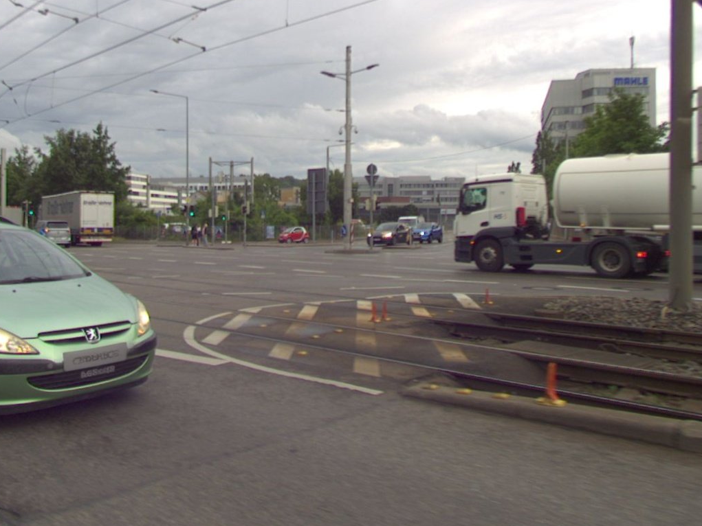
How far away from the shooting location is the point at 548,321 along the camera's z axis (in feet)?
39.2

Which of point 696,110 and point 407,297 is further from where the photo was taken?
point 407,297

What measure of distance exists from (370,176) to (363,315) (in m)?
26.9

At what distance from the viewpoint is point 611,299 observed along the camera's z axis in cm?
1290

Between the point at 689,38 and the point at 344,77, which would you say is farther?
the point at 344,77

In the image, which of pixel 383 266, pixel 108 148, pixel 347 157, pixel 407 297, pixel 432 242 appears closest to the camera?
pixel 407 297

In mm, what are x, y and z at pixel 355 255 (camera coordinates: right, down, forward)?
(141, -414, 35221)

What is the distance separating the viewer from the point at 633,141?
133ft

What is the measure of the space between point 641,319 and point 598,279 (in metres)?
9.37

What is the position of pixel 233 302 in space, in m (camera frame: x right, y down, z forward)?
(-2.39, 0.78, 13.75)

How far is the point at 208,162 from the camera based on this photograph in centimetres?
6819

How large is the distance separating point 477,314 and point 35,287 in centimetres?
801

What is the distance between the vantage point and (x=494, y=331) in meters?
10.3

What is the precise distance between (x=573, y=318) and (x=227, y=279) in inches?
412

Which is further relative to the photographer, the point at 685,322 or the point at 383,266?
the point at 383,266

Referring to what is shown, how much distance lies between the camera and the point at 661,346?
1015cm

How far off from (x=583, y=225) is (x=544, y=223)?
1.12 metres

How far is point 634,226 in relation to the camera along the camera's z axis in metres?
19.9

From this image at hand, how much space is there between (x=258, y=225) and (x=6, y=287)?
63.8 meters

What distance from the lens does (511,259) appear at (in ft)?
71.2

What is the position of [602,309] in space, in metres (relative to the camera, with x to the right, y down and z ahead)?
(4.06, 0.71, 11.95)

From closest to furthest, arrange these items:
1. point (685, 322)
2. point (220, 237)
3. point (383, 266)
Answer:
point (685, 322), point (383, 266), point (220, 237)

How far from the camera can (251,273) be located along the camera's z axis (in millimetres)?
22438
